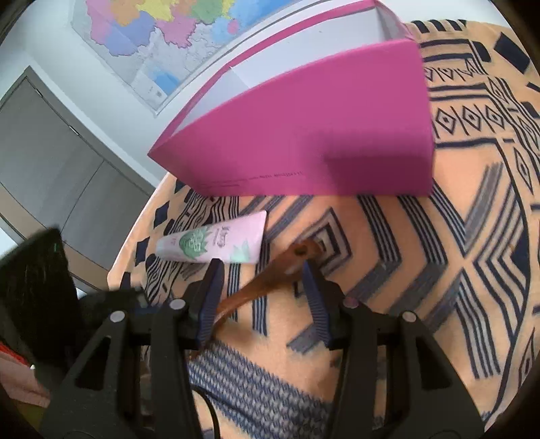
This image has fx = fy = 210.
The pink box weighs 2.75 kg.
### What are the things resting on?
A patterned tan and dark cloth.

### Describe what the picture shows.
A black gripper reaches toward a brown wooden spoon lying on a patterned cloth, with a pale tube and a large pink box nearby.

### checking depth order, the spot at pixel (148, 63) or the spot at pixel (241, 350) nearer the camera? Reply in plain English.
From the camera's viewpoint, the closer of the spot at pixel (148, 63) and the spot at pixel (241, 350) is the spot at pixel (241, 350).

### depth of the pink box near (321, 134)
Answer in inches. Roughly is fine. Reply in plain English.
The pink box near (321, 134) sits 4 inches from the camera.

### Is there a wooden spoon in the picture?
Yes, there is.

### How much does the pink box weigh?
2.75 kg

